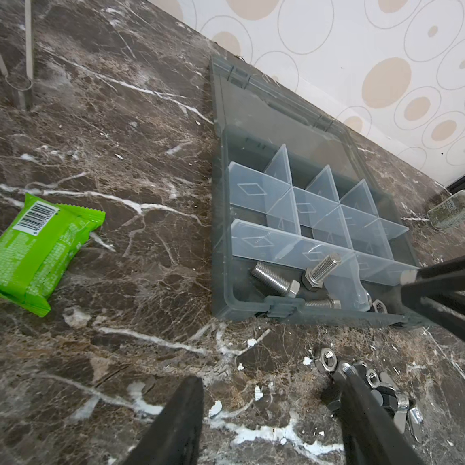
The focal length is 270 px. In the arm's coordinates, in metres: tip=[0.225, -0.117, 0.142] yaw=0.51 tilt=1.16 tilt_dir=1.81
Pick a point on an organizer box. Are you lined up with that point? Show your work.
Organizer box: pixel (330, 320)
Where the gripper would land if it went straight down: (162, 422)
Offset right in the picture ≈ 0.143 m
Offset up in the picture ≈ 0.084 m
Picture right, in the arm's axes = (cos(yaw), sin(yaw)) = (cos(0.51), sin(0.51)) = (0.873, 0.488)
Picture up, in the arm's axes = (-sin(yaw), cos(yaw)) = (-0.488, 0.873)
Move = offset right · picture right + offset up · picture up = 0.143 · (0.873, 0.488) + 0.084 · (-0.488, 0.873) = (0.084, 0.143) m
Goal = tip + move = (0.225, -0.117) + (0.084, 0.143) = (0.309, 0.026) m
Length of the move = √(0.084² + 0.143²) = 0.166 m
Lined up (within 0.02 m)? 0.166 ≥ 0.02, so no
